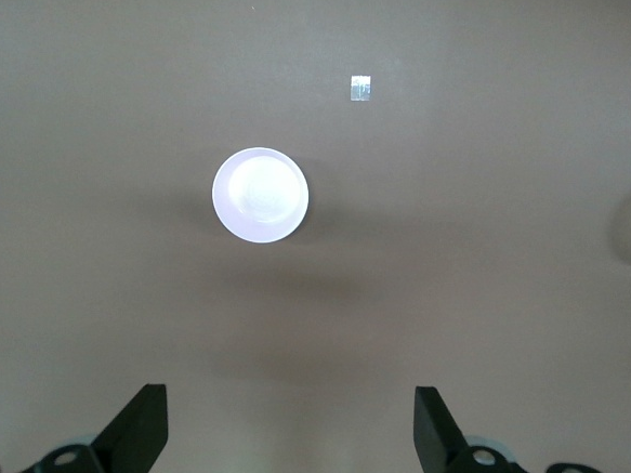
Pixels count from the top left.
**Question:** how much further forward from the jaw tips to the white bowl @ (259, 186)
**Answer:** 411 millimeters forward.

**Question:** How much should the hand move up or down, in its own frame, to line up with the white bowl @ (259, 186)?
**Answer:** It's 92 millimeters up.

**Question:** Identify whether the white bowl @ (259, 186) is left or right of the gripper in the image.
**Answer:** Pretty sure it's left.

